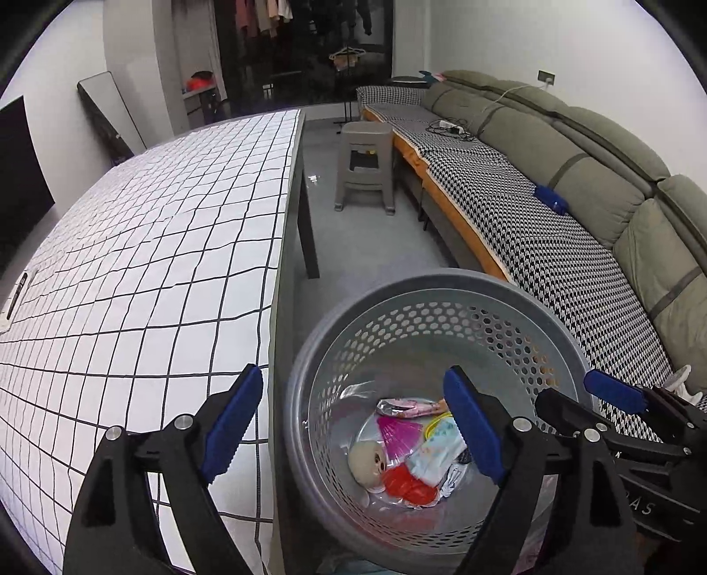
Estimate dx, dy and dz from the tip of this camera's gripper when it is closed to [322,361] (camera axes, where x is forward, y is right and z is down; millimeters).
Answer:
(85, -25, 18)

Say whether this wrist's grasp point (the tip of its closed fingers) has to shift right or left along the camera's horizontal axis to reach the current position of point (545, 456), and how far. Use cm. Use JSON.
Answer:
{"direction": "right", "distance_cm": 5.6}

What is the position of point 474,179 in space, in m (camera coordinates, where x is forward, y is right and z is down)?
(0.948, 0.491, -0.471)

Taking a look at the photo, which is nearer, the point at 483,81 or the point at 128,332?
the point at 128,332

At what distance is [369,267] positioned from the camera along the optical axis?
1279 millimetres

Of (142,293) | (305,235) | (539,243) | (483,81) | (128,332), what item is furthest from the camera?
(483,81)

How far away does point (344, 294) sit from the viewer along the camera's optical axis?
116.5 cm

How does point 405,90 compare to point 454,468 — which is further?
point 405,90

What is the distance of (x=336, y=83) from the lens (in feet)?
8.697

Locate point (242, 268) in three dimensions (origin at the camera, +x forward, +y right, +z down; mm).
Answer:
(226, -99, -24)

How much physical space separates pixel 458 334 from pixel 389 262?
3.345 feet

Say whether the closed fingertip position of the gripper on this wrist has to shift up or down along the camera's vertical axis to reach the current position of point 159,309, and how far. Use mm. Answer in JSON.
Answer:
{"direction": "up", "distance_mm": 23}

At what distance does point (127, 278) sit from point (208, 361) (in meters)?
0.179

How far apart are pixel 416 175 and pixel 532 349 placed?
4.326ft

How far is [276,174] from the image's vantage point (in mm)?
356

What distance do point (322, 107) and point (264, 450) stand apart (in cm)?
381.9

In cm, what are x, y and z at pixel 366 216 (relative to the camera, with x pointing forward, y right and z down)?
(156.6, 8.0, -47.7)

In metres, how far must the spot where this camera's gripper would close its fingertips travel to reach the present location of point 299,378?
0.073

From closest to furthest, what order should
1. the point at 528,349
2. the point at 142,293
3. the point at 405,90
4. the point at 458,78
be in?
1. the point at 142,293
2. the point at 528,349
3. the point at 458,78
4. the point at 405,90

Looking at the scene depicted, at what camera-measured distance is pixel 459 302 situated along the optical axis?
10.62 inches

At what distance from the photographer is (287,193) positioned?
32.3 centimetres

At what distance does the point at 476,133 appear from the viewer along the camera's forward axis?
143.2cm

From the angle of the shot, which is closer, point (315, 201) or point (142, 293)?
point (142, 293)

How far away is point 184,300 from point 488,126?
72.88 inches

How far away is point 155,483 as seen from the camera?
107mm

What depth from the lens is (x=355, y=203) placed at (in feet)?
5.457

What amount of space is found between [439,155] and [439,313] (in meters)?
1.100
